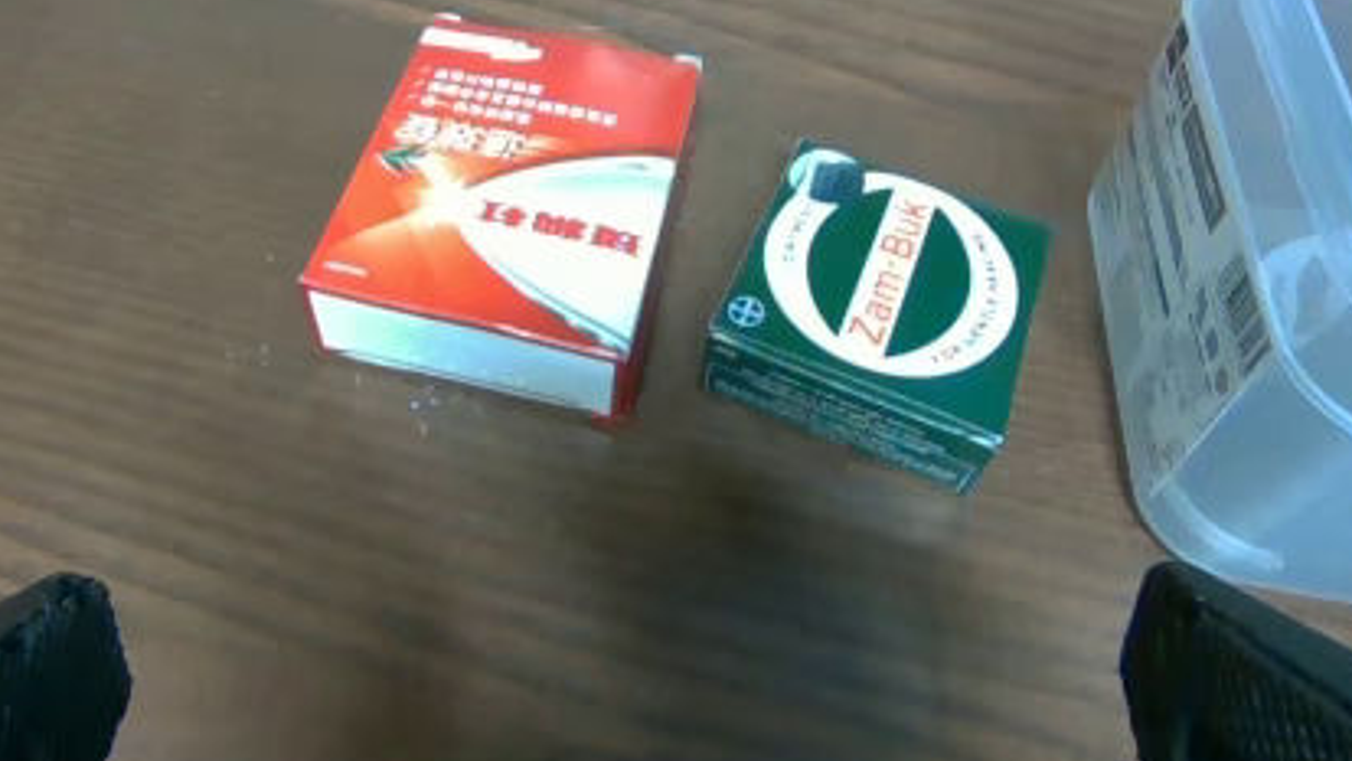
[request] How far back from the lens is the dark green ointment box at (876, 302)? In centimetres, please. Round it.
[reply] 23cm
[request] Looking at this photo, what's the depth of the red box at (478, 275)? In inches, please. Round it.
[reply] 9in
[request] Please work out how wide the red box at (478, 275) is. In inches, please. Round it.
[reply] 3in
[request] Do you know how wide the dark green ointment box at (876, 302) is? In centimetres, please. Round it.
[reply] 6cm
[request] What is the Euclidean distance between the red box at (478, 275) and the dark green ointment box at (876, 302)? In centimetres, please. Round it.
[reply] 8cm
